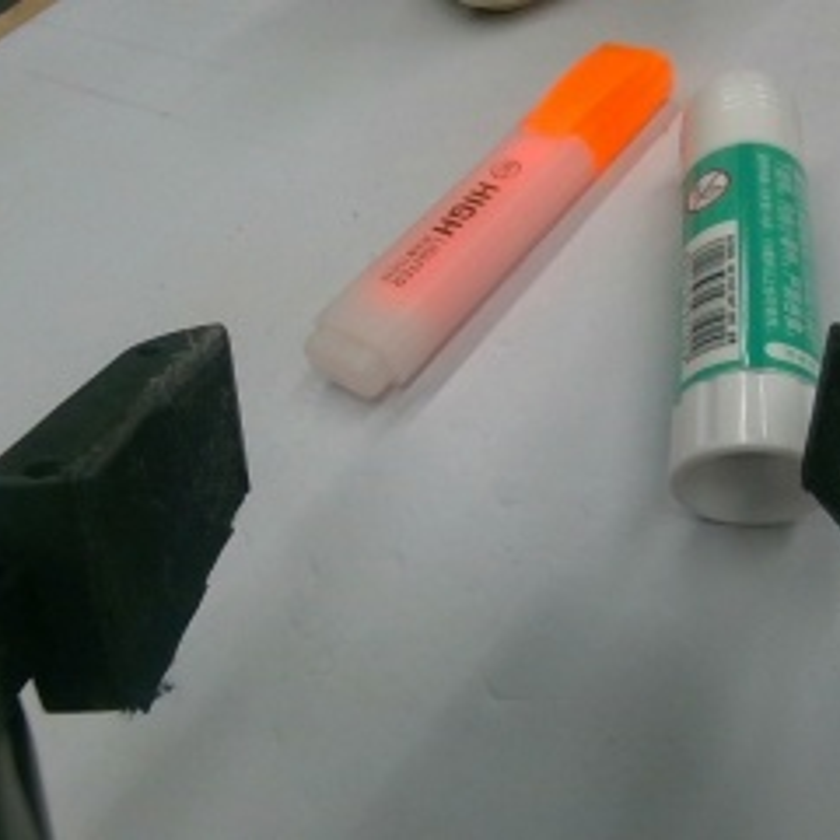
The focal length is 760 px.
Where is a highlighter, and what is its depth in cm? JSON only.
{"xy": [397, 313], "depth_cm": 16.0}
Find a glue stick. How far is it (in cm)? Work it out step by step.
Location: (750, 337)
Edge pixels: (682, 296), (812, 301)
Size in the image = sqrt((812 - 682)^2 + (301 - 296)^2) = 130 px
Real size ≈ 2.1 cm
Distance from the camera = focal length * real size / size in the image = 760 * 2.1 / 130 = 12.3 cm
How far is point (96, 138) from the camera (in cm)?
26.9
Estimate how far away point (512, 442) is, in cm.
15.1
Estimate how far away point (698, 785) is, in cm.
10.9
